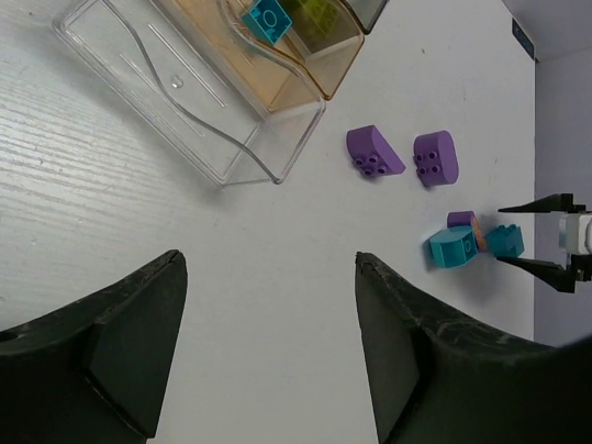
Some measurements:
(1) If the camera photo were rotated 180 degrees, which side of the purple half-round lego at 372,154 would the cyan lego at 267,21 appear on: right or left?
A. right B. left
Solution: A
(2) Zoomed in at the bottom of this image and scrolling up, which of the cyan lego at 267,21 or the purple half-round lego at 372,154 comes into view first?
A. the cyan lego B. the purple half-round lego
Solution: B
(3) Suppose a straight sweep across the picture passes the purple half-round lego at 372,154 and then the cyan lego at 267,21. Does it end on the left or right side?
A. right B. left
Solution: B
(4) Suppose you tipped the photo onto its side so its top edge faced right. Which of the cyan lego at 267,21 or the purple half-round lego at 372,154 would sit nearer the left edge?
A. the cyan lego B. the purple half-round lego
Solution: B
